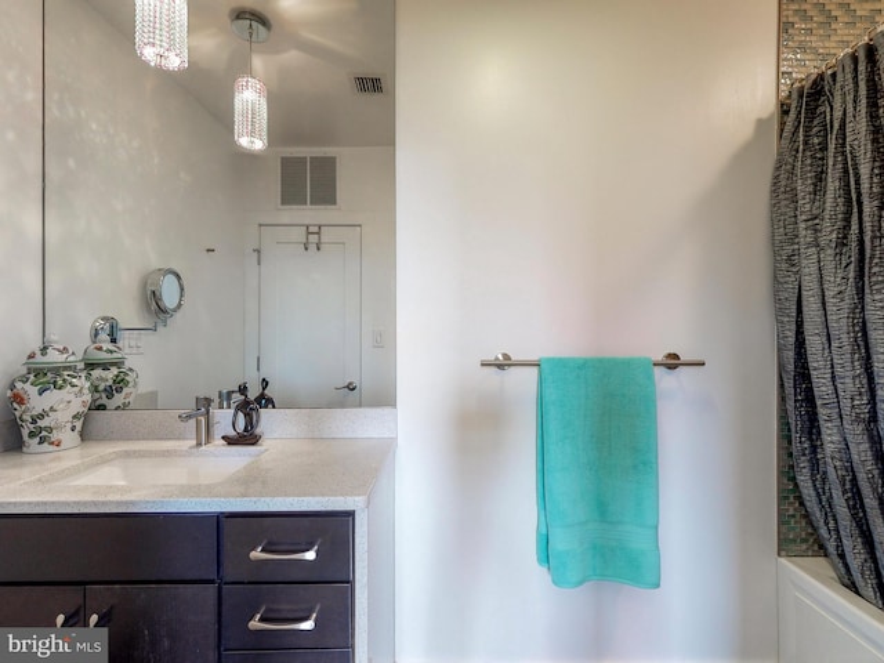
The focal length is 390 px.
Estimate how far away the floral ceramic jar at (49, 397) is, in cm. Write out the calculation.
Edges: (49, 341), (49, 452)
Actual size ≈ 33.9 cm
Size in pixels = 452 − 341 = 111 px
Distance from the camera = focal length × actual size ÷ size in pixels = 390 × 33.9 ÷ 111 = 119.1 cm
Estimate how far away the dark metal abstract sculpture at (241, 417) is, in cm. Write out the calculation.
Edges: (243, 382), (243, 445)
Actual size ≈ 20.7 cm
Size in pixels = 445 − 382 = 63 px
Distance from the camera = focal length × actual size ÷ size in pixels = 390 × 20.7 ÷ 63 = 128.1 cm
